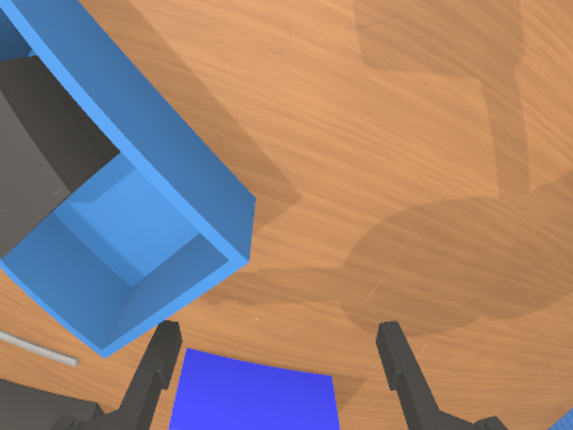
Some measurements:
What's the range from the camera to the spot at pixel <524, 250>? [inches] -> Approximately 5.9 in
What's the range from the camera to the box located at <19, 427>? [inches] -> Approximately 6.4 in
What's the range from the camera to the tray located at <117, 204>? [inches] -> Approximately 5.0 in
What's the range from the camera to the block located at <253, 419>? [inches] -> Approximately 5.7 in
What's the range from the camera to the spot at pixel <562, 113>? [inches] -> Approximately 4.6 in
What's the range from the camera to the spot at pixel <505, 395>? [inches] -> Approximately 8.6 in
